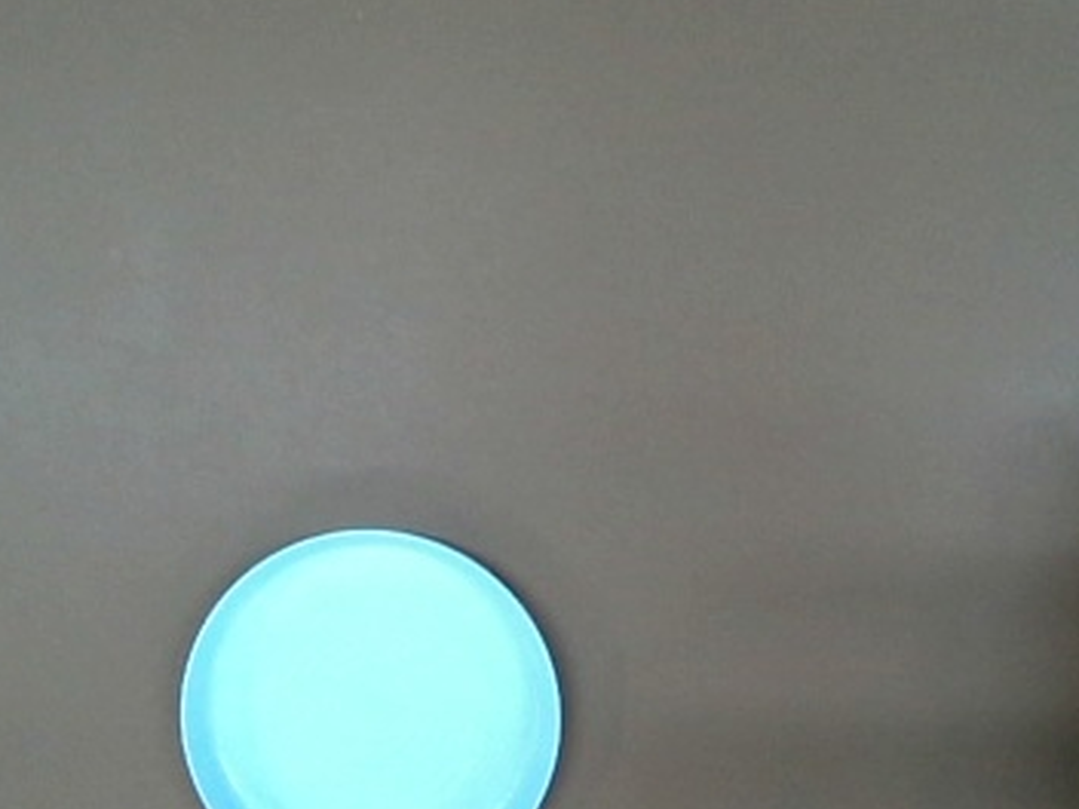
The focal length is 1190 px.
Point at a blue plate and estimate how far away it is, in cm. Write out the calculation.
Pixel: (366, 694)
Opposite edges: (182, 717), (559, 717)
Apparent span = 559 − 182 = 377 px
Actual span ≈ 18.7 cm
Distance from the camera = focal length × actual span / apparent span = 1190 × 18.7 / 377 = 59.0 cm
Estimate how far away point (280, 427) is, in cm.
58.7
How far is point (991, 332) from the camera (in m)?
0.58
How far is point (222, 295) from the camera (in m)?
0.58
